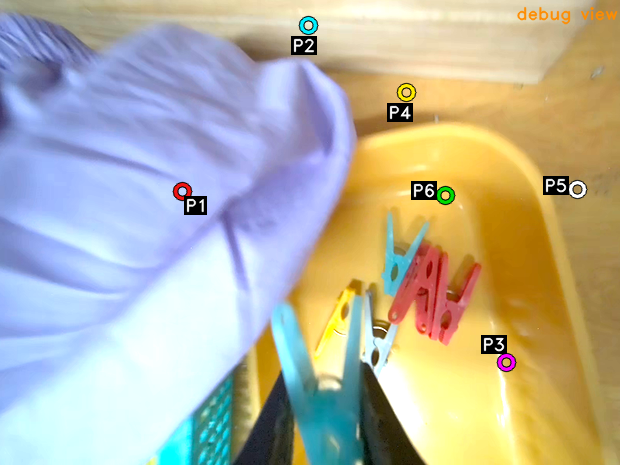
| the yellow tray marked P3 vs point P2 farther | point P2 |
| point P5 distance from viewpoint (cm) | 17 |
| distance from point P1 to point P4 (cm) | 20 |
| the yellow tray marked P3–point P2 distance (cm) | 26 |
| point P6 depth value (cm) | 18 |
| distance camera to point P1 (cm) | 9 |
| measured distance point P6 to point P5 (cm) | 9 |
